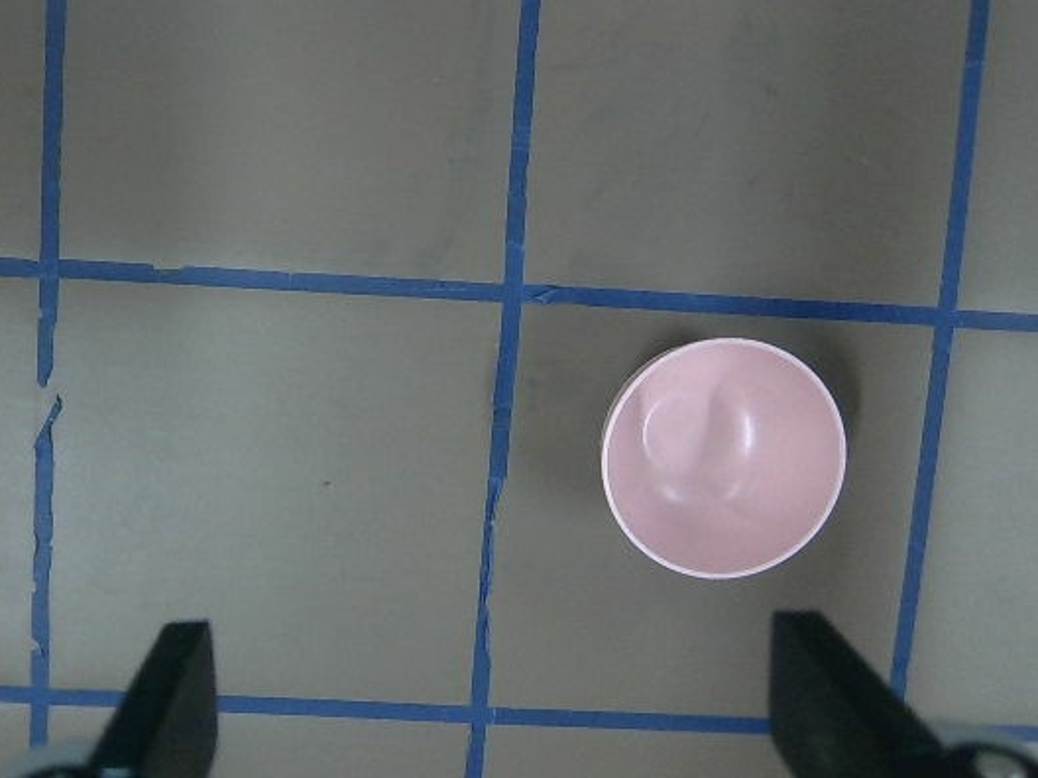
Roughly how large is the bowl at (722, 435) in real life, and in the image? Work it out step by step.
Real size ≈ 11.7 cm
Edge pixels: (602, 458), (844, 458)
Size in pixels = 844 − 602 = 242 px
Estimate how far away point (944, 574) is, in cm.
51.0
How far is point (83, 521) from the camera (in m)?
0.494
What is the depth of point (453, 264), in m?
0.484
